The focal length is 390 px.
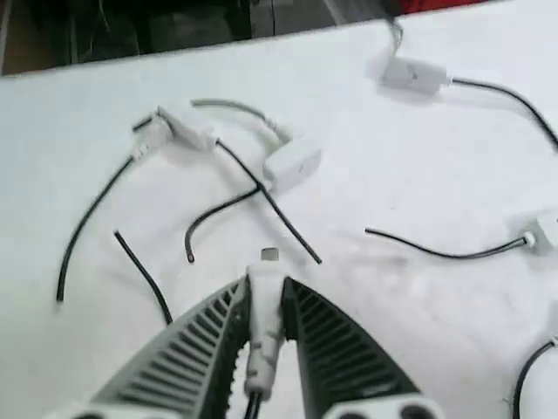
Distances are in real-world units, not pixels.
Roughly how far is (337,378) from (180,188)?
263mm

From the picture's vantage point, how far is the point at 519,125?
0.36 m

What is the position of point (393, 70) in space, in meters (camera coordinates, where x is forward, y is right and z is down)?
(0.376, 0.108, -0.134)

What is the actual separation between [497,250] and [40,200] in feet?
1.19

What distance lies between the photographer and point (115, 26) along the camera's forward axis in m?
1.44

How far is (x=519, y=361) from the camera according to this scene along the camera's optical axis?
0.27 meters

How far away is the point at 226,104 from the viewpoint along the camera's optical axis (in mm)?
371

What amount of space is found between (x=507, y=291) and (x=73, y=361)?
0.31 m

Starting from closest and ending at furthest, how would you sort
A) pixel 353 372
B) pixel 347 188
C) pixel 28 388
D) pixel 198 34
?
pixel 353 372, pixel 28 388, pixel 347 188, pixel 198 34

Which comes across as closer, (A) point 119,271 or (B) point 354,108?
(A) point 119,271

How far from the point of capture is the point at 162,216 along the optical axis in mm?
313

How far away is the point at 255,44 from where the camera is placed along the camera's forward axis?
0.41 m

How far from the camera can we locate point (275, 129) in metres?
0.35

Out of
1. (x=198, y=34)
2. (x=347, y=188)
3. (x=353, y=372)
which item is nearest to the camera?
(x=353, y=372)

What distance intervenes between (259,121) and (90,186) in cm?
15.6

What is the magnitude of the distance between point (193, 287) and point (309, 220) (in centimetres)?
10.2

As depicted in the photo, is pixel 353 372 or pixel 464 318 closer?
pixel 353 372

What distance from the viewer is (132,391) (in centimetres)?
8.1

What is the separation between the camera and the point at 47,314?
276 mm

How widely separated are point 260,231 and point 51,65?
1.43 metres

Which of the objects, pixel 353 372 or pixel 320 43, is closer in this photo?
pixel 353 372

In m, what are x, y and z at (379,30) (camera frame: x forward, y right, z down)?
(0.421, 0.106, -0.191)

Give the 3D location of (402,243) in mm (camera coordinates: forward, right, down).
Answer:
(305, 95, 25)
